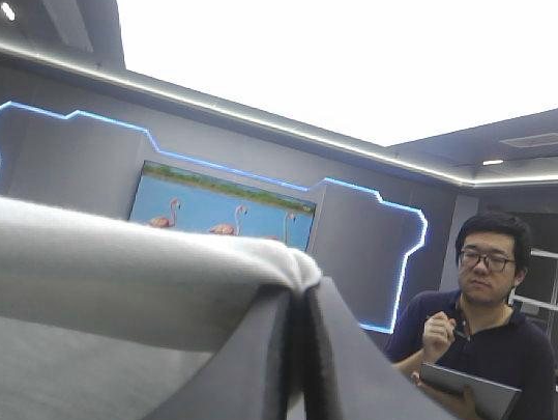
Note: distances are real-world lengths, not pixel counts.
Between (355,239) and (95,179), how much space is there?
1.859 metres

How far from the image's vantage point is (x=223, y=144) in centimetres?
359.1

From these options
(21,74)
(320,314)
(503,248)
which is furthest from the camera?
(21,74)

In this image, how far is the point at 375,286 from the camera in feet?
12.462

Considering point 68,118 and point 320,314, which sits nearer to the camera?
point 320,314

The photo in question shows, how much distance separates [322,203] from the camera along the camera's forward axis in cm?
371.7

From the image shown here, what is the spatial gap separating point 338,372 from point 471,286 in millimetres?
1250

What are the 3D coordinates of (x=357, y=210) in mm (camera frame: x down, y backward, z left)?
(0, -3762, -580)

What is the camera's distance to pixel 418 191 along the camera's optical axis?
12.603 ft

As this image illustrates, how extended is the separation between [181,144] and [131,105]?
42.1 centimetres

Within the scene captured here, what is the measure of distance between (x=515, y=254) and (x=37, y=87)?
3.162 m

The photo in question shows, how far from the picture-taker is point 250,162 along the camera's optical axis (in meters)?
3.629

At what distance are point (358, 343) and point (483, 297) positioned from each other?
1.239 meters

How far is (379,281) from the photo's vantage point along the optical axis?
12.477 ft

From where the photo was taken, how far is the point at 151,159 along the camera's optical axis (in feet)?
11.509

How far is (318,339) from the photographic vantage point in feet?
0.300

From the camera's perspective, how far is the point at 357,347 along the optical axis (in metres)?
0.088

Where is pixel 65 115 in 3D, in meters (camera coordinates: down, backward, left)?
(-0.624, -3.400, 1.405)

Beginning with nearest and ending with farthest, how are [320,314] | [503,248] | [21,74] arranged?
[320,314]
[503,248]
[21,74]

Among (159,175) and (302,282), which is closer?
(302,282)

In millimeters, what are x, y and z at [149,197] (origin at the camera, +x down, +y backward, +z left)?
(-87, -3516, 881)

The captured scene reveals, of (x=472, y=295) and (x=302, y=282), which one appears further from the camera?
(x=472, y=295)

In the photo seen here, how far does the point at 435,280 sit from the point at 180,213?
6.372 ft
